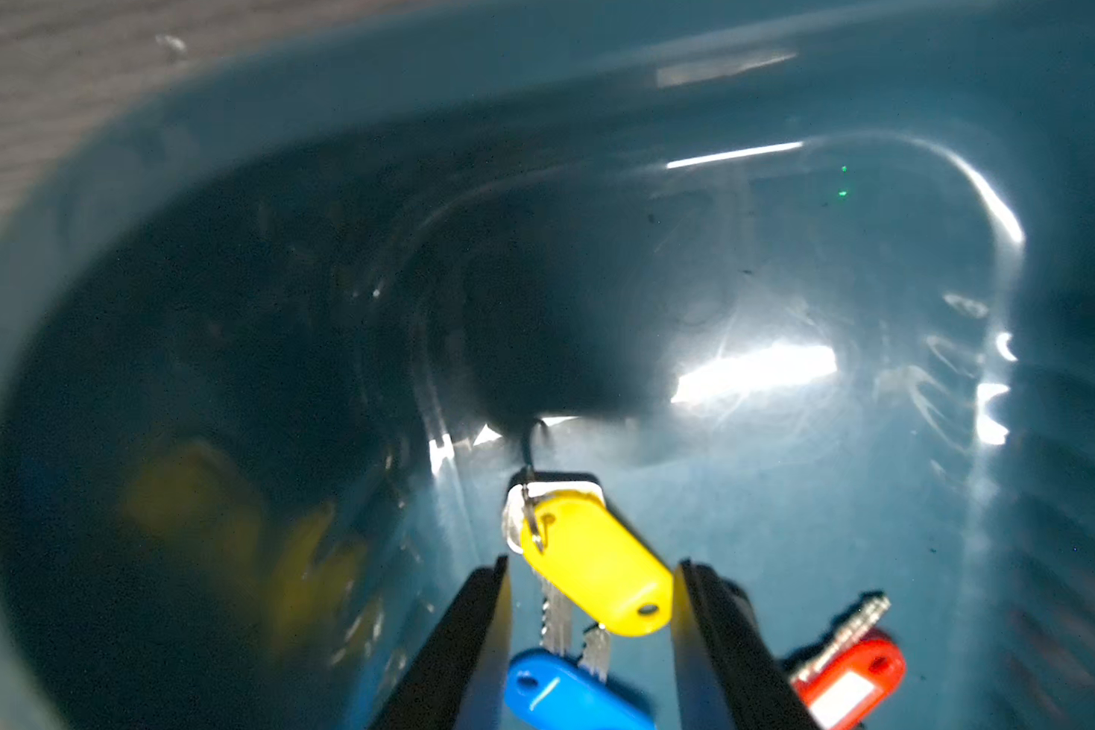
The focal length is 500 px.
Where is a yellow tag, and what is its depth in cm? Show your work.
Pixel: (598, 561)
Endpoints: (570, 599), (628, 532)
Span in pixels = √((628 − 570)² + (599 − 532)²) = 89 px
Actual span ≈ 2.1 cm
Distance = focal length × actual span ÷ span in pixels = 500 × 2.1 ÷ 89 = 11.8 cm
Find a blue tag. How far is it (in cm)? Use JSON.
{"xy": [578, 701], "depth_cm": 13.3}
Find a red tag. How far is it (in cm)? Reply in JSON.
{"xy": [847, 681], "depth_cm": 13.4}
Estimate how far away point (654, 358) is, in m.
0.106
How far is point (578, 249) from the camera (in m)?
0.097
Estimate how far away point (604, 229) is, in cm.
9.6
